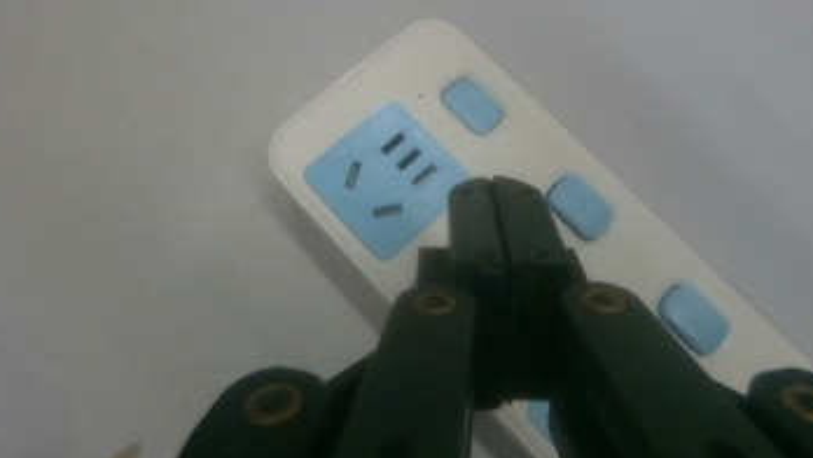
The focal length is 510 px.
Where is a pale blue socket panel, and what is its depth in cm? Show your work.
Pixel: (384, 178)
Edges: (343, 137), (429, 223)
Size in the image = √((429 - 343)² + (223 - 137)²) = 122 px
Physical size ≈ 3.4 cm
Distance = focal length × physical size / size in the image = 510 × 3.4 / 122 = 14.2 cm
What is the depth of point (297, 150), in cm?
14.0
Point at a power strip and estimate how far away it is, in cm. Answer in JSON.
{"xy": [512, 150], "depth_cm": 14.6}
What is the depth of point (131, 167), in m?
0.164
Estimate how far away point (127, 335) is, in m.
0.150
